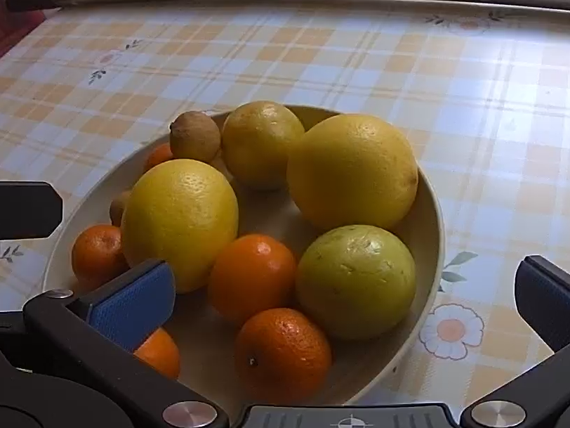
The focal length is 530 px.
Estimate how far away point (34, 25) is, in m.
0.727
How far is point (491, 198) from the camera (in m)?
0.259
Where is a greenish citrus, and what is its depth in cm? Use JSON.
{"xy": [355, 273], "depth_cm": 18.8}
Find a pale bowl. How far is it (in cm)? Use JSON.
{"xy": [429, 209], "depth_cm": 22.5}
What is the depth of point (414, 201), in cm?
23.3
